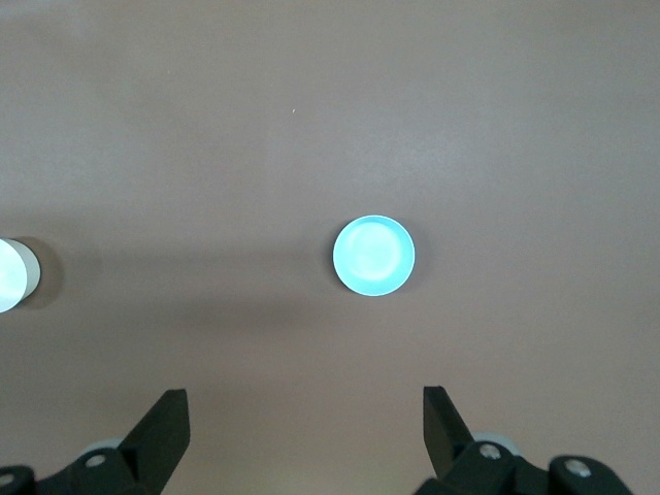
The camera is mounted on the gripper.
Operator: Give me the direct distance from point (187, 380) to point (119, 418). Report lengths in millimeters. Answer in JSON.
Robot: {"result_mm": 141}
Operator: Point to a white bowl. Answer in JSON.
Robot: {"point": [12, 272]}
